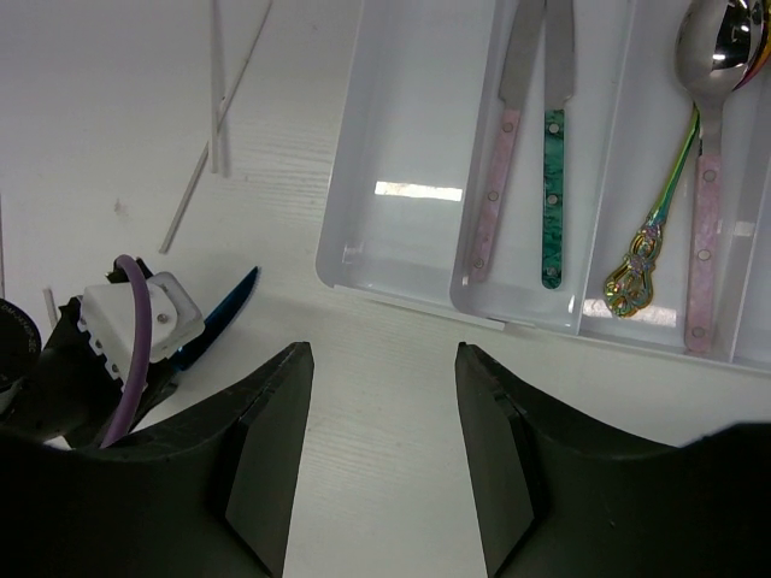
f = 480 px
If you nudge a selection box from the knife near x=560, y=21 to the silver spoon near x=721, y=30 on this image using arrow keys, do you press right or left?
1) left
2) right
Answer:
2) right
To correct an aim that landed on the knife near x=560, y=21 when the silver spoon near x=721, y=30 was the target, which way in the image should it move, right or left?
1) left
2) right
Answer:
2) right
